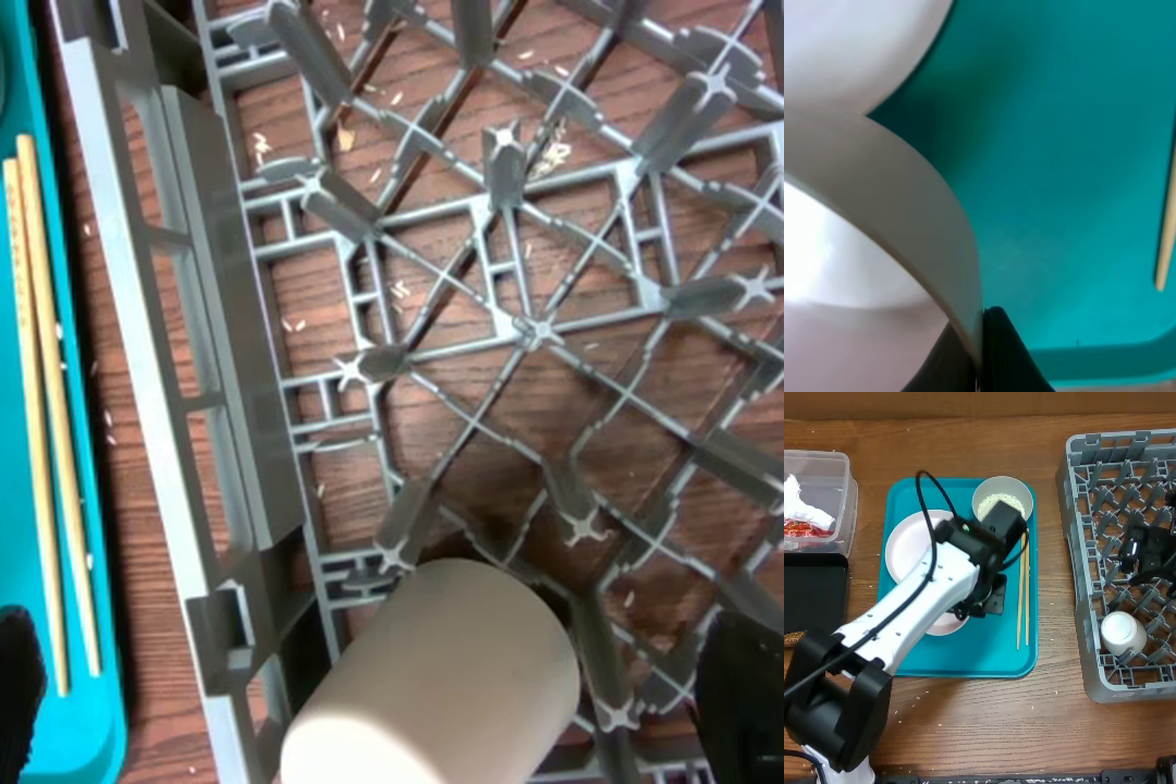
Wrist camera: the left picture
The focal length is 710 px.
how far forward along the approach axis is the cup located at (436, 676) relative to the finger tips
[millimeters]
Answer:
74
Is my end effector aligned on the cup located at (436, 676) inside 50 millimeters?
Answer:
No
